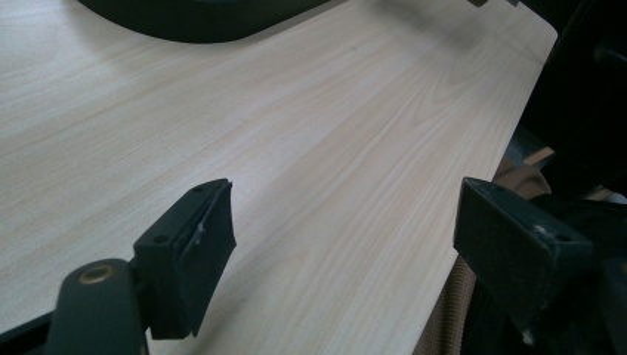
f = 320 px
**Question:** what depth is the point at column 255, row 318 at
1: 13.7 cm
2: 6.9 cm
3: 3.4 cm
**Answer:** 1

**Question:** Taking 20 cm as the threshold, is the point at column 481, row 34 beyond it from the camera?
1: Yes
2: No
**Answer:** 1

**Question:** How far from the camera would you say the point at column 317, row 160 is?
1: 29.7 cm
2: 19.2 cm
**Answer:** 2

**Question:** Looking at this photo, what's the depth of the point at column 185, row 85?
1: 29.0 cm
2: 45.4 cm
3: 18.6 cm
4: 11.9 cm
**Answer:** 3

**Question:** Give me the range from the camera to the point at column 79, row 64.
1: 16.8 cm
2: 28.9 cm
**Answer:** 1

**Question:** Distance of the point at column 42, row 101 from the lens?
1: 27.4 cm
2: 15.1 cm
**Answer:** 2

